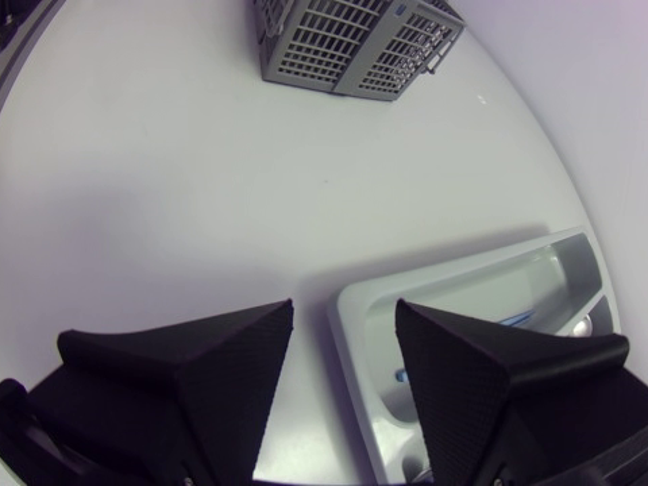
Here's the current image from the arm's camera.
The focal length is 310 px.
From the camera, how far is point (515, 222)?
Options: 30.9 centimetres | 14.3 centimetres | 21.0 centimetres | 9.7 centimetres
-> 30.9 centimetres
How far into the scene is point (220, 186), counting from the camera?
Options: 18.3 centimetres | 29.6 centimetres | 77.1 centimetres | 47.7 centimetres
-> 18.3 centimetres
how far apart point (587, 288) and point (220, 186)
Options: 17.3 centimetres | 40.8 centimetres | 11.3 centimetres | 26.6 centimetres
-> 40.8 centimetres
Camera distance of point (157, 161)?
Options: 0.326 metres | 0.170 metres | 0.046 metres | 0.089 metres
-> 0.170 metres
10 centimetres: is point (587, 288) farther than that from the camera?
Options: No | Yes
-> Yes
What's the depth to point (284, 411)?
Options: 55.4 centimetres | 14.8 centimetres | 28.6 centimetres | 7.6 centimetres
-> 14.8 centimetres
